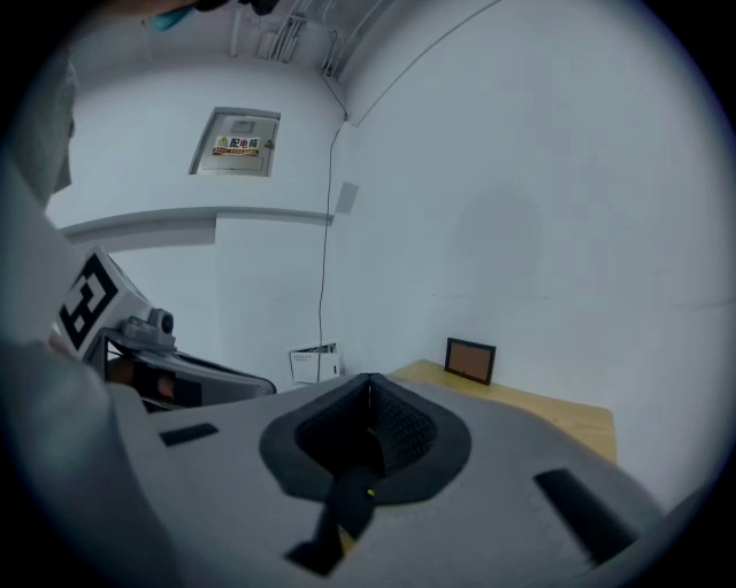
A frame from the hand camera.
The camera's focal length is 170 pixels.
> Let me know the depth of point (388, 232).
0.737 meters
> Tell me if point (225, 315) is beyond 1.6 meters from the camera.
No
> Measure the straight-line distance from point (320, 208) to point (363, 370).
0.979 meters
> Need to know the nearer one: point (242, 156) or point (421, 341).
Point (421, 341)
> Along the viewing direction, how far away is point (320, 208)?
0.922 meters
